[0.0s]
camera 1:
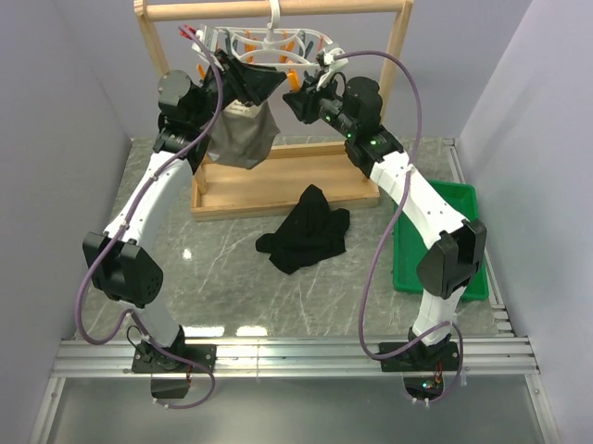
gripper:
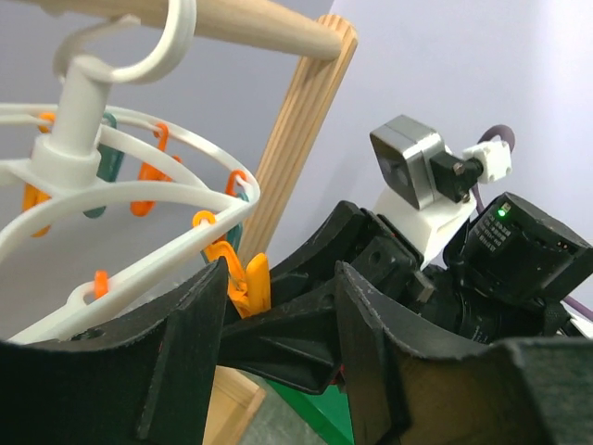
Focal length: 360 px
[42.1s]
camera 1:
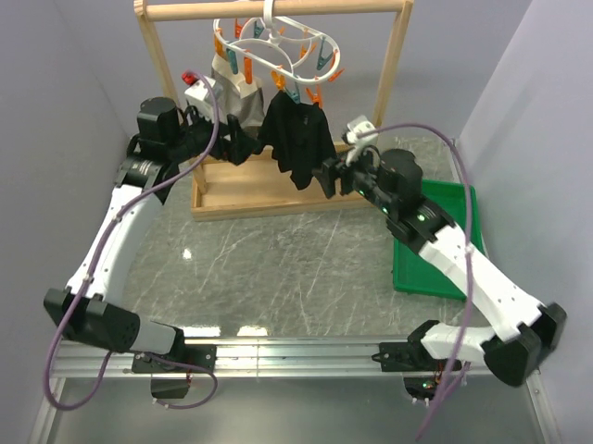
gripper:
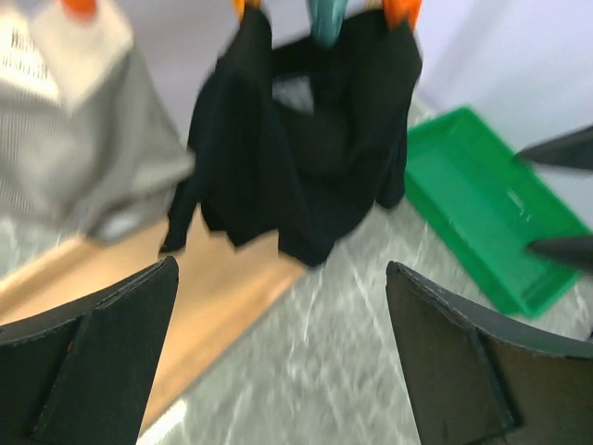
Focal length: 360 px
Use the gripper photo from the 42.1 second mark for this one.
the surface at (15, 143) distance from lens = 23 cm.
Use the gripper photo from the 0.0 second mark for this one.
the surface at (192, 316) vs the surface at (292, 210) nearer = The surface at (192, 316).
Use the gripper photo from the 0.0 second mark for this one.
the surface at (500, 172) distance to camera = 18 cm.
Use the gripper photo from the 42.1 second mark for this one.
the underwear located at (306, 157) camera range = 27 cm.
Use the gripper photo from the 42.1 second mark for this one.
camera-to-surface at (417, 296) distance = 11 cm.
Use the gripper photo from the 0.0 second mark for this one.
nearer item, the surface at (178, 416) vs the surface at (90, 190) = The surface at (178, 416).
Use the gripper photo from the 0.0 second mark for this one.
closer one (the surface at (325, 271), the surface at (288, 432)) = The surface at (325, 271).
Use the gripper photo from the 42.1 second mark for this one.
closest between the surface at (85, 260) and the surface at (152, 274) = The surface at (152, 274).
